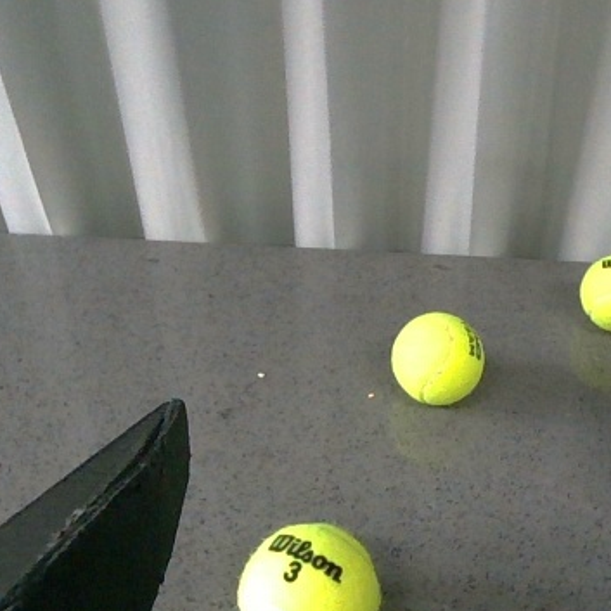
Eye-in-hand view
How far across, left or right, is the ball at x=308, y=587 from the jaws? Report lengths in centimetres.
5.1 cm left
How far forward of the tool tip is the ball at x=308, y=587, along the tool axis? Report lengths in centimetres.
12.4 cm
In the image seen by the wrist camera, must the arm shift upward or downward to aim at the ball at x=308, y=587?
down
